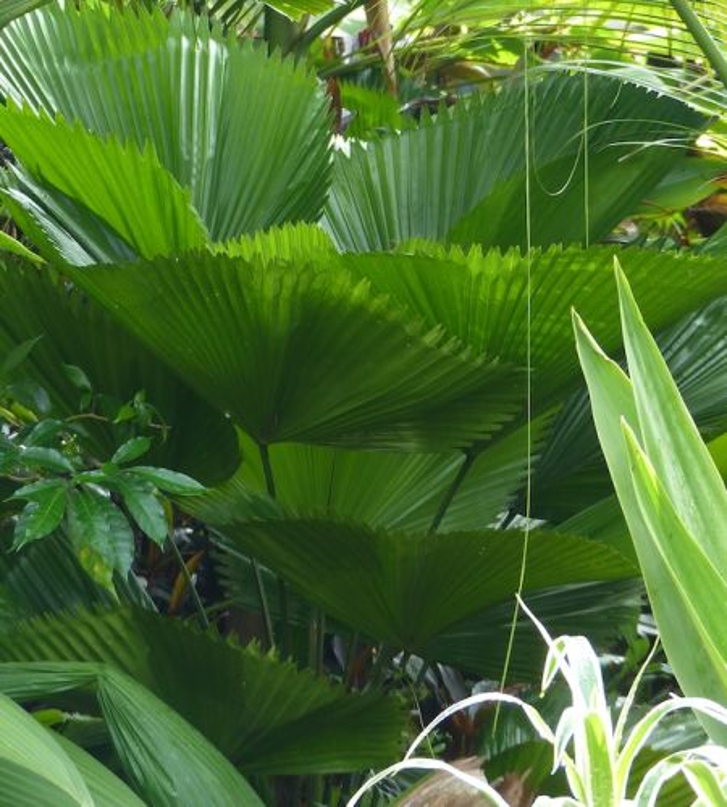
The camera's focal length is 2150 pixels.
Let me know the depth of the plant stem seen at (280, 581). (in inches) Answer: About 152.1 in.
